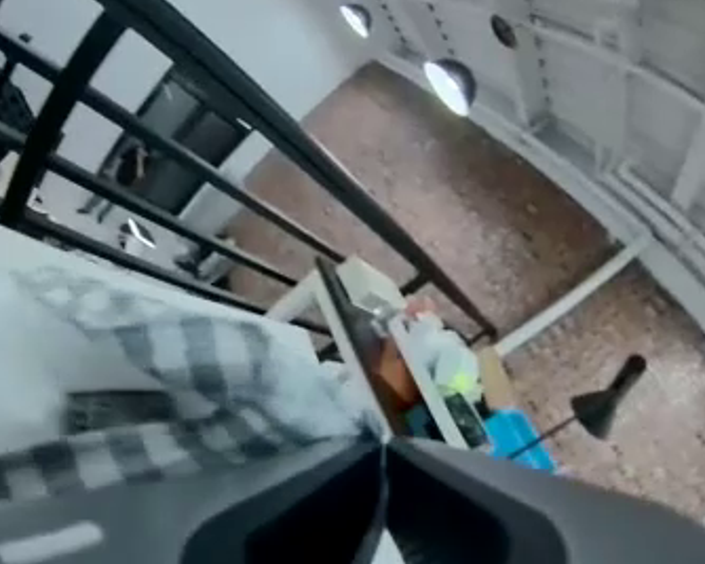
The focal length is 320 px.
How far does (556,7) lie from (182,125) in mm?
6074

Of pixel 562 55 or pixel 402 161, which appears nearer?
pixel 562 55

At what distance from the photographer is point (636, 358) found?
474 mm

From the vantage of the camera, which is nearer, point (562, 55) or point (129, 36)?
point (562, 55)

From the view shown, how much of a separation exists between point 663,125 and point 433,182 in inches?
96.17

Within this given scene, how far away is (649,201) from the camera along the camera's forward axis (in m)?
1.87

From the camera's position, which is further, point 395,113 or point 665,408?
point 395,113

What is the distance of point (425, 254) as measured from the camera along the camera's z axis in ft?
4.30

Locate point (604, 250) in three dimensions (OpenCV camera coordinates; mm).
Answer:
(2207, -287, 2305)

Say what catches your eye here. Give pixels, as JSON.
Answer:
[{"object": "checked pillowcase", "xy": [193, 360]}]

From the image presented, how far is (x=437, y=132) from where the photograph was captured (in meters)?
3.88

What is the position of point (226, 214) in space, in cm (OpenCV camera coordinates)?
(-241.2, -128.7, 590.4)

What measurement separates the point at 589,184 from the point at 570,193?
20.8 centimetres

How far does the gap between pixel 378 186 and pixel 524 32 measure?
2.47 m

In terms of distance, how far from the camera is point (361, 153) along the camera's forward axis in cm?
458.9

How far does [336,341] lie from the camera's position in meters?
0.85

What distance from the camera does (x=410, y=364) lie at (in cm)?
67.6

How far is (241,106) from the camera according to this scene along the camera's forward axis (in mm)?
629
